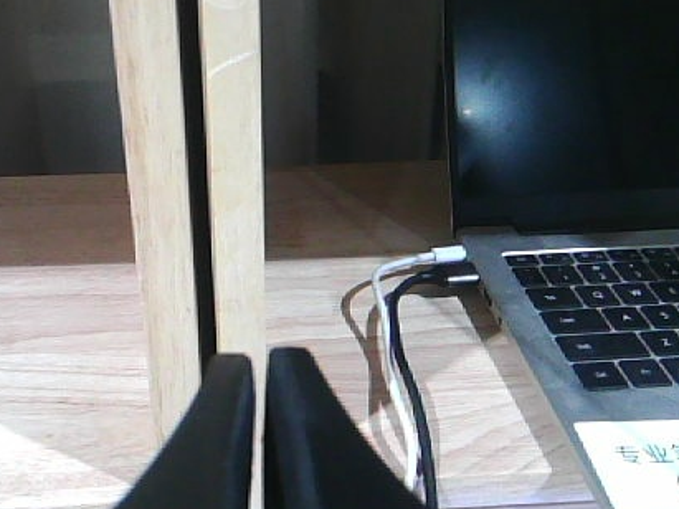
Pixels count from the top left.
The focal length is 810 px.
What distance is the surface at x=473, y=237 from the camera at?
0.468 m.
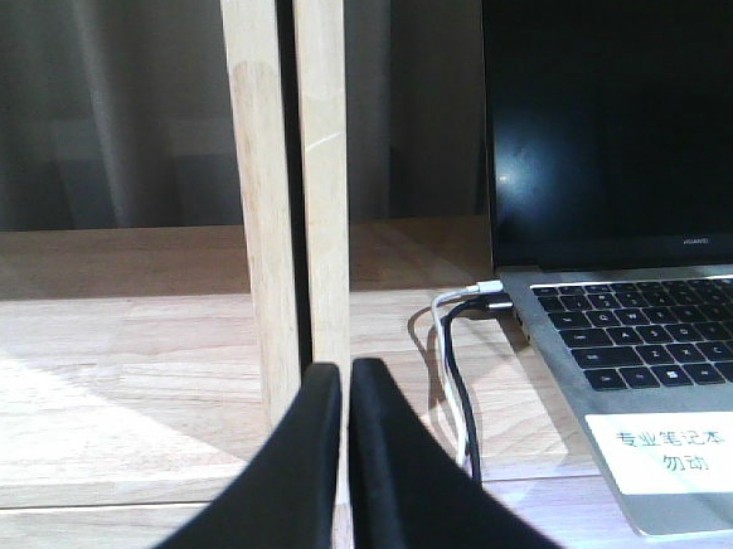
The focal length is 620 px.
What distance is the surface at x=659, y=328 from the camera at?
0.404 m.
